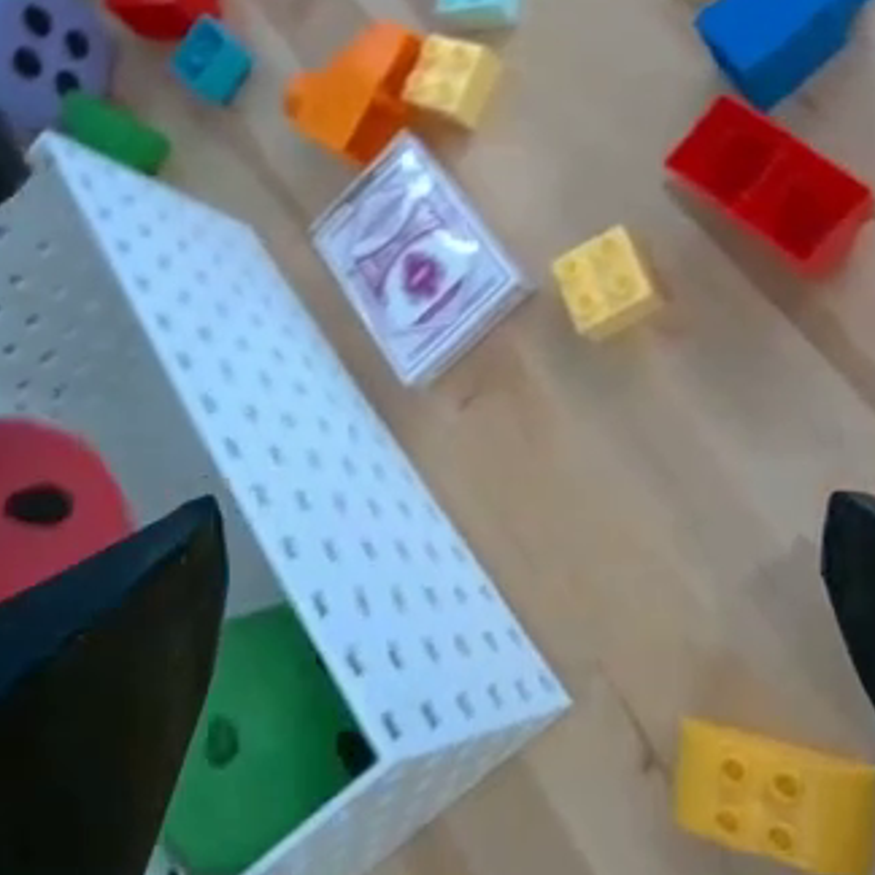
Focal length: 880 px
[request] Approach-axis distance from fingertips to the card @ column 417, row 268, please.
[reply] 11in
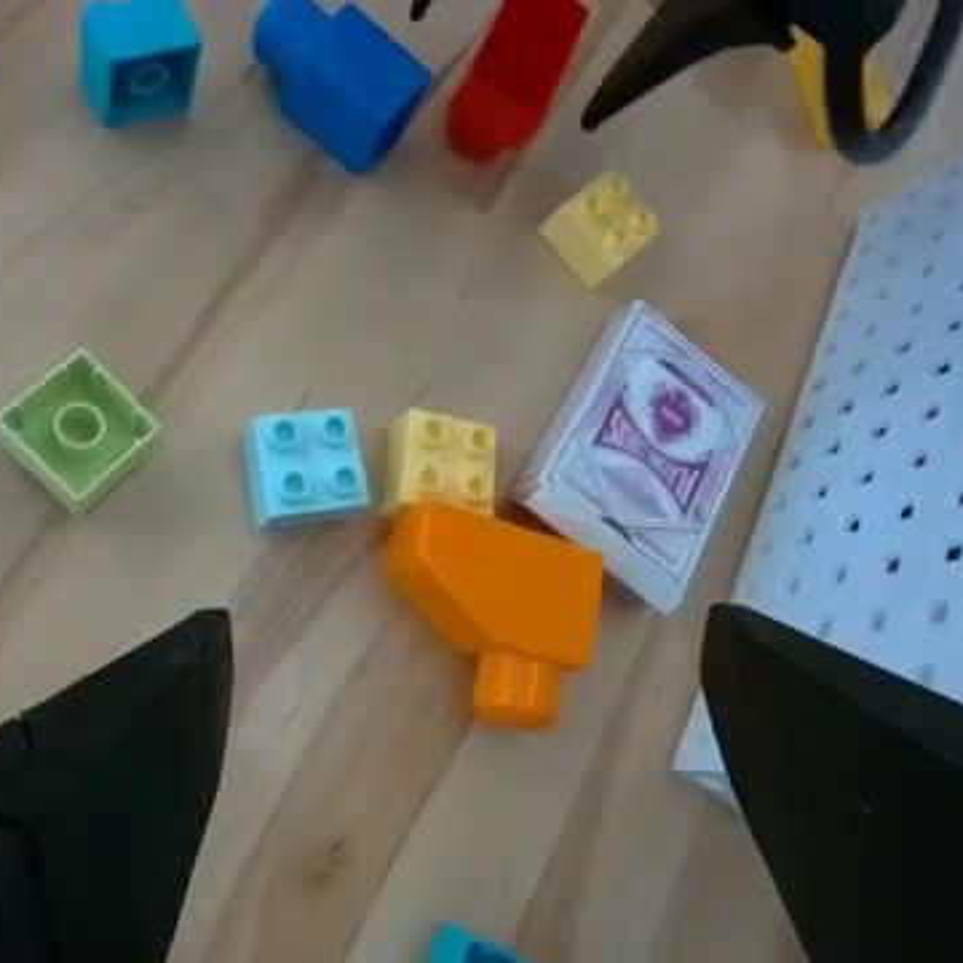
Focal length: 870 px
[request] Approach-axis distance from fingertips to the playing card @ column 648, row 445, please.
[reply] 8in
